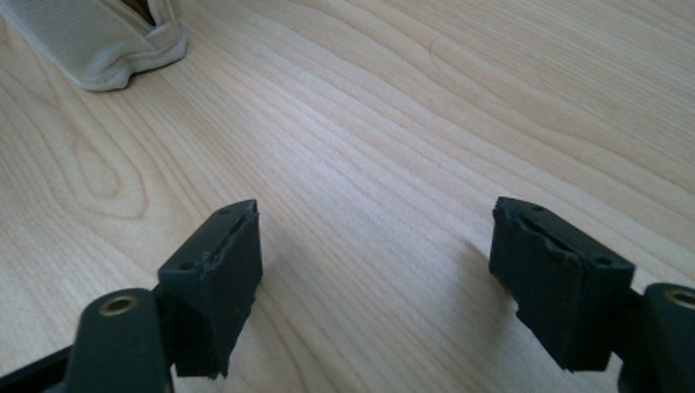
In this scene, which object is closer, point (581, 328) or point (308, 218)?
point (581, 328)

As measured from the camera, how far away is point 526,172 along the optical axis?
124 mm

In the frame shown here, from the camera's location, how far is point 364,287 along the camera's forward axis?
104mm

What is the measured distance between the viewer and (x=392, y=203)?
11.7 centimetres

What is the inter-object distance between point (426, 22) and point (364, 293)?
13.0 cm

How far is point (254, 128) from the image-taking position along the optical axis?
0.133 meters

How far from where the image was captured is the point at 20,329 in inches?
3.81

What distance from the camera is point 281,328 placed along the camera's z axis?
9.8 centimetres

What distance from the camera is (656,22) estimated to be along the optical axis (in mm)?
166

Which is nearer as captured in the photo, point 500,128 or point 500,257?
point 500,257

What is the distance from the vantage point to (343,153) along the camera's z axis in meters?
0.127

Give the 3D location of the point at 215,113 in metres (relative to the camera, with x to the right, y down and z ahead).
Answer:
(-0.050, -0.032, 0.136)

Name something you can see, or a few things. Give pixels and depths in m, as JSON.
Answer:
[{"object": "pouch", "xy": [99, 45], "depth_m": 0.126}]

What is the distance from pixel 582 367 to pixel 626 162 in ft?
0.305

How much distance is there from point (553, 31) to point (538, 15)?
1.3 centimetres

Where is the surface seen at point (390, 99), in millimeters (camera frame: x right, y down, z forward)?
(18, -39, 140)

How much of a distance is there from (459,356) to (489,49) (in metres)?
0.128

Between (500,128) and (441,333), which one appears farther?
(500,128)
